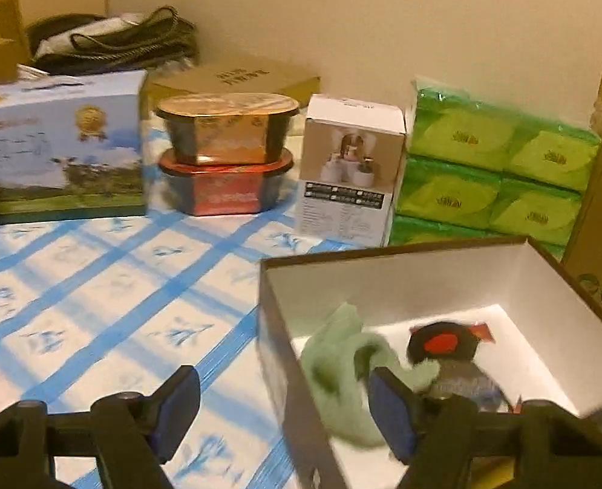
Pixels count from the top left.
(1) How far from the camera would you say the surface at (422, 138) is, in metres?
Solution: It's 0.533 metres away.
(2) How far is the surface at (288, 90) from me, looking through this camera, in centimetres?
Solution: Approximately 107.3 centimetres.
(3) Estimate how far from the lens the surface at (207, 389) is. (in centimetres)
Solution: Around 42.5 centimetres.
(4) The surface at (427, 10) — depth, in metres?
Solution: Around 0.982 metres.
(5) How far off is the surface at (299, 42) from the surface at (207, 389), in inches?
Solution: 41.3 inches or so.
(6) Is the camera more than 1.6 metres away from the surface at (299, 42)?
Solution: no
